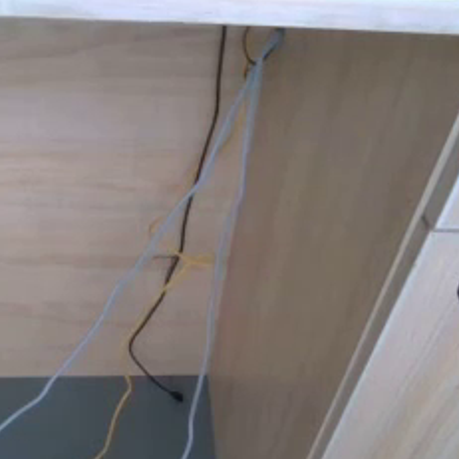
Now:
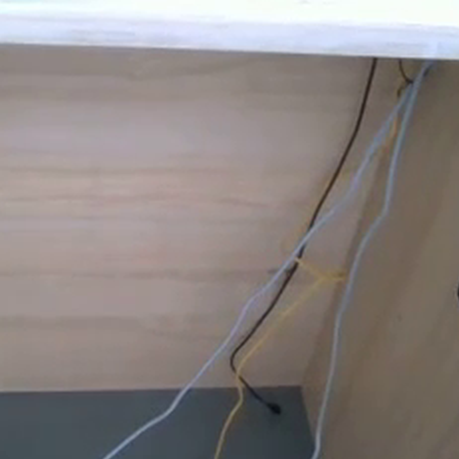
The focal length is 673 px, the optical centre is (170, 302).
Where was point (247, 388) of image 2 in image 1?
[145, 376]
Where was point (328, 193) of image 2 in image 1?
[200, 178]
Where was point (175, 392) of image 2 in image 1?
[79, 379]
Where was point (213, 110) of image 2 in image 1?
[69, 92]
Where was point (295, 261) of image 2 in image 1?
[178, 247]
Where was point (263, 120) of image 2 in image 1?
[122, 103]
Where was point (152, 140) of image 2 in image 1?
[13, 122]
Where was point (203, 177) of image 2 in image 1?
[71, 161]
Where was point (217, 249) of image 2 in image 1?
[98, 234]
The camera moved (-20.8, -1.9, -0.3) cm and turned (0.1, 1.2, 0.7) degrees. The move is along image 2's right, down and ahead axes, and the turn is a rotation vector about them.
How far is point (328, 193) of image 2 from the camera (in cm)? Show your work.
In image 1: (200, 178)
Lens distortion: small
Corrected for the turn = (200, 178) rotated by (-0.1, -1.2, -0.7) degrees = (184, 179)
Parallax in x = 184 − 328 = -144 px
Pixels from centre = 184 − 170 = 14 px
Depth = (focal length × move right − pixels from centre × move ahead) / parallax = (673 × (-20.8) − 14 × (-0.3)) / (-144) = (-13998.4 − (-4.2)) / (-144) = -13994.2 / (-144) = 97.2 cm
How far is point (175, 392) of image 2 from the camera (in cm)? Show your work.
In image 1: (79, 379)
Lens distortion: small
Corrected for the turn = (79, 379) rotated by (-0.1, -1.2, -0.7) degrees = (66, 382)
Parallax in x = 66 − 175 = -109 px
Pixels from centre = 66 − 170 = -104 px
Depth = (focal length × move right − pixels from centre × move ahead) / parallax = (673 × (-20.8) − (-104) × (-0.3)) / (-109) = (-13998.4 − 31.2) / (-109) = -14029.6 / (-109) = 128.7 cm
